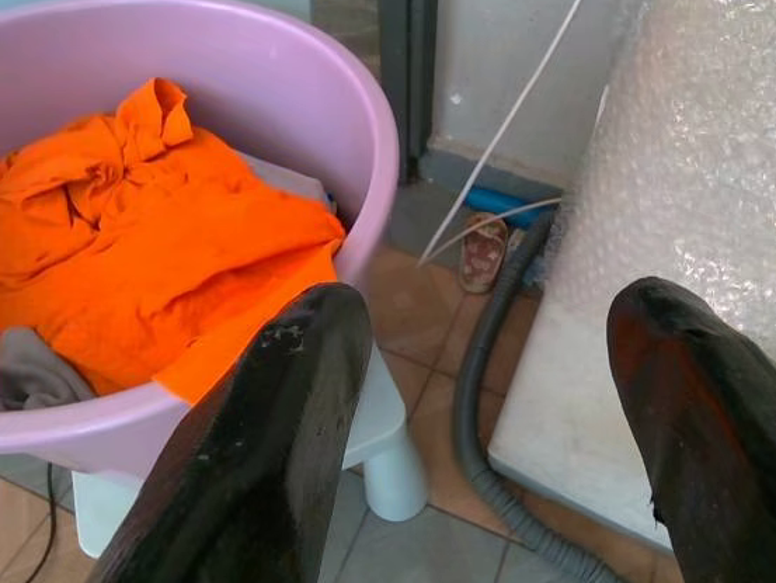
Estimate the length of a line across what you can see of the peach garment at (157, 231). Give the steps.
Physical span ~ 17.7 cm
Endpoints: (59, 353), (227, 146)
Apparent span = sqrt((227 - 59)**2 + (353 - 146)**2) = 267 px
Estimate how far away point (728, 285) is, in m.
0.30
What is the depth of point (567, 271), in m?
0.37
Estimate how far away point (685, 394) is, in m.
0.07
